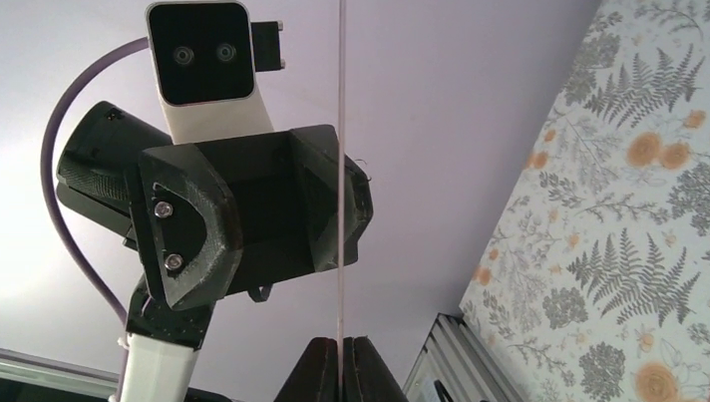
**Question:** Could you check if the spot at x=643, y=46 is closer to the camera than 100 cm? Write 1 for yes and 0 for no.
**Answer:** 1

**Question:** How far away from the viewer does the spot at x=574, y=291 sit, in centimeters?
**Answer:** 52.2

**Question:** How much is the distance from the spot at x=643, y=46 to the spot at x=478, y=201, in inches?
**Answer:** 12.5

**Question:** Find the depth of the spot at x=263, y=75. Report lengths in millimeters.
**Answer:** 629

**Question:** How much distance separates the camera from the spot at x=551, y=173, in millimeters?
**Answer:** 631

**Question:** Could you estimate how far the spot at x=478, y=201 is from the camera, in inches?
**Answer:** 29.4

